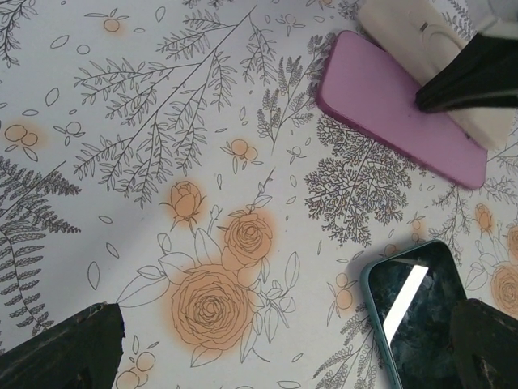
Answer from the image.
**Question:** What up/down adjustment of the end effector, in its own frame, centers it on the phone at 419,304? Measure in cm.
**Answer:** down by 7.9

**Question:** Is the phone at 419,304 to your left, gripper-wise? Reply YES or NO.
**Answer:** NO

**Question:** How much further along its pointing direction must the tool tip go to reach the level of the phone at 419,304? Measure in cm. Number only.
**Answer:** 9.4

